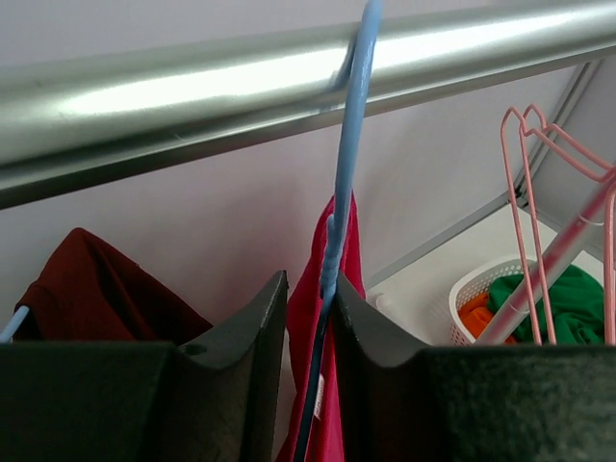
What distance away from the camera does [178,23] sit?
0.824 feet

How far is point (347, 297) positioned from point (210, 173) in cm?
26.3

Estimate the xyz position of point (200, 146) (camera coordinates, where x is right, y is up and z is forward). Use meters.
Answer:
(-0.019, 0.015, 0.065)

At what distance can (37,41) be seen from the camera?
214 millimetres

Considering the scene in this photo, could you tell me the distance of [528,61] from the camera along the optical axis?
98mm

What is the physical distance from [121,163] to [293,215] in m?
0.40

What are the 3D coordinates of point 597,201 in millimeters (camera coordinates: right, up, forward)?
(212, 24, 276)

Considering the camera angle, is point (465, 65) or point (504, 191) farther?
point (504, 191)

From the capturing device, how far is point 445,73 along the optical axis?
85mm

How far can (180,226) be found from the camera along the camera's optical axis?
1.182 feet

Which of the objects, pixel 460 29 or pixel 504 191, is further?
pixel 504 191

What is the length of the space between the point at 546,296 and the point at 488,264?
0.987 ft

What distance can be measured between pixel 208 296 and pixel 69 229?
19.0 centimetres

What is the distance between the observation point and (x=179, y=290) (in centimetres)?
41.3

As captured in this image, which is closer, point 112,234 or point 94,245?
point 94,245

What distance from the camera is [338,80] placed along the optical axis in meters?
0.07

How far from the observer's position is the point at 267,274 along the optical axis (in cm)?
50.0

